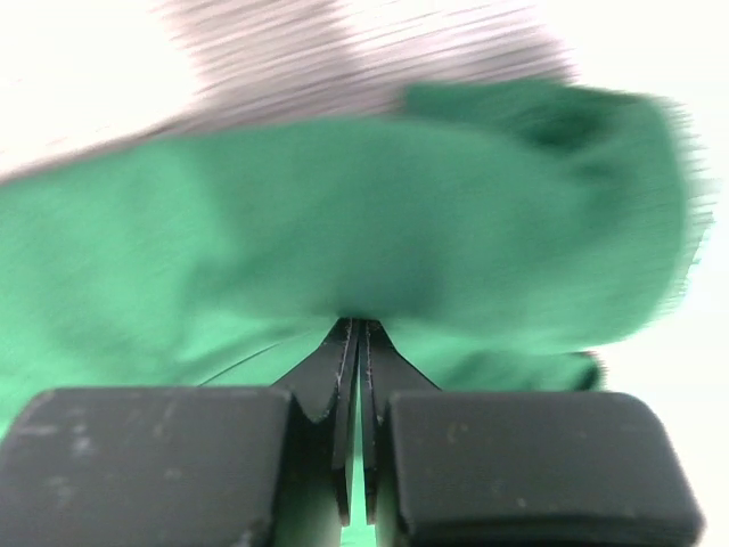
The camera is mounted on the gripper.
Estimate the distance between the camera and the spot at (441, 31).
(1) 27.1 inches
(2) 14.8 inches
(3) 8.1 inches
(4) 4.4 inches
=> (4)
Measure how far the spot at (497, 190) and the spot at (441, 31) are from each other.
(1) 1.7 inches
(2) 0.9 inches
(3) 0.5 inches
(4) 3.1 inches
=> (1)
From this vantage point, how far off is the spot at (352, 303)?
(1) 5.5 inches
(2) 3.8 inches
(3) 2.5 inches
(4) 8.1 inches
=> (1)
Need depth of the spot at (497, 190) from the camera.
(1) 4.6 inches
(2) 9.5 inches
(3) 19.5 inches
(4) 2.3 inches
=> (1)
distance camera the spot at (584, 301)
(1) 1.1 inches
(2) 0.5 inches
(3) 2.4 inches
(4) 5.1 inches
=> (4)
Looking at this photo, what's the depth of the spot at (578, 107)?
(1) 2.3 inches
(2) 4.6 inches
=> (2)
What's the depth of the spot at (513, 88) in this frame?
(1) 7.7 inches
(2) 2.7 inches
(3) 4.6 inches
=> (3)
